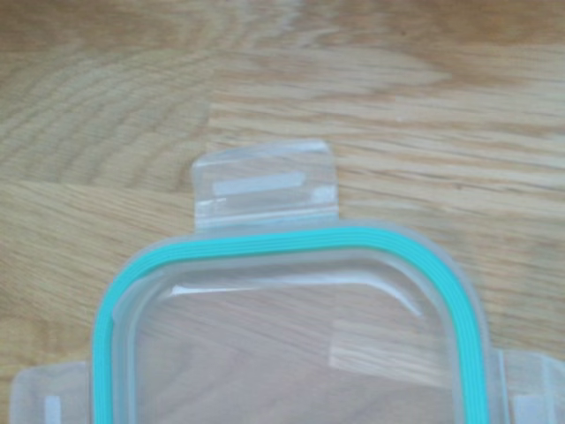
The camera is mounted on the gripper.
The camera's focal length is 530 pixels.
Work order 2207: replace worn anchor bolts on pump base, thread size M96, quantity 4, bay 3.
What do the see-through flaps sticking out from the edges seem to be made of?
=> They seem to be made of clear plastic.
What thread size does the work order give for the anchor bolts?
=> M96
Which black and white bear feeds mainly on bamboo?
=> The giant panda
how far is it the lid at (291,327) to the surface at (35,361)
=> 10.0 centimetres
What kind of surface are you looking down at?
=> It is a light brown wooden surface with visible grain.
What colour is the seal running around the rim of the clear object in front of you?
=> The seal is turquoise.
